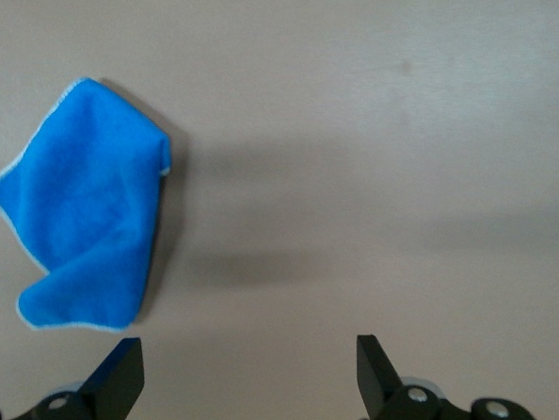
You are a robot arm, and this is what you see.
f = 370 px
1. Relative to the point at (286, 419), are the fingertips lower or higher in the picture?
higher
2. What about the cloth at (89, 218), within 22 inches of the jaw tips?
yes
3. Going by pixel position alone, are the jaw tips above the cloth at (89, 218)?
no
